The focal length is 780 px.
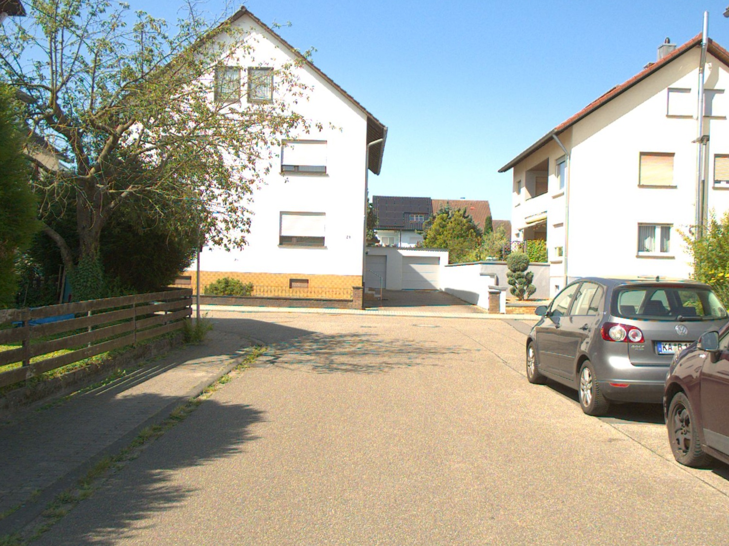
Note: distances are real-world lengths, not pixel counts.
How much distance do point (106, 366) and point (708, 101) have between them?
2859 cm

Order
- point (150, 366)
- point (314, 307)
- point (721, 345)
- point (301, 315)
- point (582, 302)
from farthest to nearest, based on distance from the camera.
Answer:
point (314, 307)
point (301, 315)
point (150, 366)
point (582, 302)
point (721, 345)

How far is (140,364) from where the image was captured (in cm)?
1257

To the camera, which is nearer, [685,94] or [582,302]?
[582,302]

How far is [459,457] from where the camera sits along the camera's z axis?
21.6 ft

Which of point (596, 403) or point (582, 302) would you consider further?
point (582, 302)

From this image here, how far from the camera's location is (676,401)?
23.2 ft

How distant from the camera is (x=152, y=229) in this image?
17.0 m

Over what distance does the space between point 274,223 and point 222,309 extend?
492 cm

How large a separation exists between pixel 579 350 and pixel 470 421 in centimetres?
217

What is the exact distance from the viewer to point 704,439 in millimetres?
6480

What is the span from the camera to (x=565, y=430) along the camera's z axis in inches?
311

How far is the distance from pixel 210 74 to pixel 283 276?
21445 mm

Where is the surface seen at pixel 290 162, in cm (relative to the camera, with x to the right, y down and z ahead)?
(-304, -432, 3190)

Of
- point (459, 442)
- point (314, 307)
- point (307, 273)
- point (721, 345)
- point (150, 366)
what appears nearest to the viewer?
point (721, 345)

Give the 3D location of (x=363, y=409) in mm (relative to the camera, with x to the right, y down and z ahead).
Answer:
(-12, 1463, 8791)

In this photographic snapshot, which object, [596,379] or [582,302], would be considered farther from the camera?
[582,302]

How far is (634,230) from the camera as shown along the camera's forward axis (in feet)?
105

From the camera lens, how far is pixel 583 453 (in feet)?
22.3

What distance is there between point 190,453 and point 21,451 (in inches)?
54.8

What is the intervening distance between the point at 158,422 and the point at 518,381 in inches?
225

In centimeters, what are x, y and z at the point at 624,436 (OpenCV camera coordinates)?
(261, 156, 783)

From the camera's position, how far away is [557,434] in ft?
25.5
